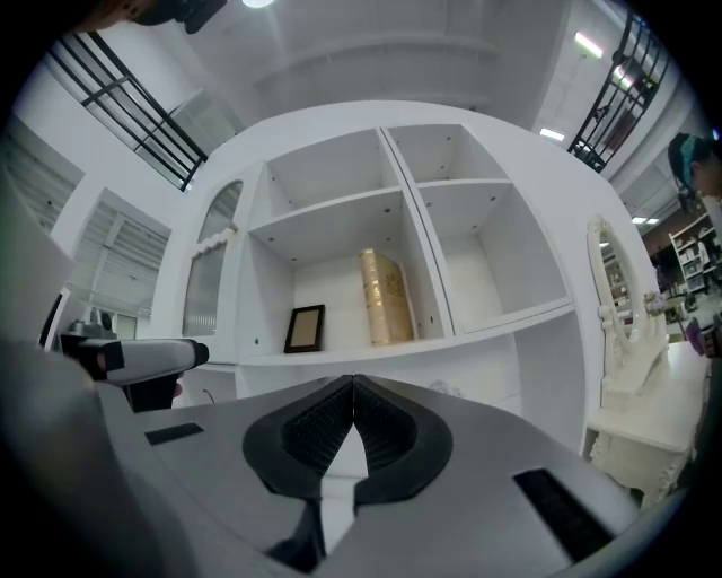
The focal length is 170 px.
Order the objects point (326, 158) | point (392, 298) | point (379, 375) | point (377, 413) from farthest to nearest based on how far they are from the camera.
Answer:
point (326, 158), point (379, 375), point (392, 298), point (377, 413)

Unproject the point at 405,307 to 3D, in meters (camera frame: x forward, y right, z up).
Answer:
(0.457, 0.126, -0.050)

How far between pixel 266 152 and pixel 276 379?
4.302ft

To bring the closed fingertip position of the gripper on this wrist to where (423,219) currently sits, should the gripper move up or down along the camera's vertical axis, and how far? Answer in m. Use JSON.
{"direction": "up", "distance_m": 0.188}

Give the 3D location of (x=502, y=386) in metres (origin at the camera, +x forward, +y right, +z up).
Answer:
(0.378, 0.427, -0.290)

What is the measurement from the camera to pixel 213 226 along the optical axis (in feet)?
1.380

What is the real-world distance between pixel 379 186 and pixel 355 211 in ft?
1.220

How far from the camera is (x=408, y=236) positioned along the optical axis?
0.376 m

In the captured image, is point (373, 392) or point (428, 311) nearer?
point (373, 392)

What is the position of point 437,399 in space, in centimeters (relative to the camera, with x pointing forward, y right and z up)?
(7.0, 3.7, -5.3)

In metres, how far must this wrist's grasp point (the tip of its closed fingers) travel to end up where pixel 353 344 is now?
0.398

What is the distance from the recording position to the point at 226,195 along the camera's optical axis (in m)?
0.454

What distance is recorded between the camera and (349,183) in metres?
0.618

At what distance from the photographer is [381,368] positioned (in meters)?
0.461

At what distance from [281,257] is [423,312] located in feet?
1.496

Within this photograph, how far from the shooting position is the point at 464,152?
0.437m

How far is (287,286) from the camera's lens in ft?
1.770

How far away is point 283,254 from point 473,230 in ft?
2.051

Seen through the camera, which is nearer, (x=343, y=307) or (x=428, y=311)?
(x=428, y=311)

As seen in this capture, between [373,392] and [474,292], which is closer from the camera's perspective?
[373,392]

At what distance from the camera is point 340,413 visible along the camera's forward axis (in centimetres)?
8.6

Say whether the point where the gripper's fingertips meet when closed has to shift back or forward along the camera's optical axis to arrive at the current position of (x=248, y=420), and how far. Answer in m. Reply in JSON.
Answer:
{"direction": "back", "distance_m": 0.058}

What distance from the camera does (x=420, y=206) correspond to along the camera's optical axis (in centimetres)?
31.4

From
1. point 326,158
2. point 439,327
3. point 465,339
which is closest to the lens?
point 465,339

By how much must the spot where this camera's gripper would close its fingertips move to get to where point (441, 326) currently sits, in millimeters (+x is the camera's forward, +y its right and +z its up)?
(147, 138, -7)

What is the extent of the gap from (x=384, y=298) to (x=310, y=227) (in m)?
0.256

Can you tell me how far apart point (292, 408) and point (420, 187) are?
41.2cm
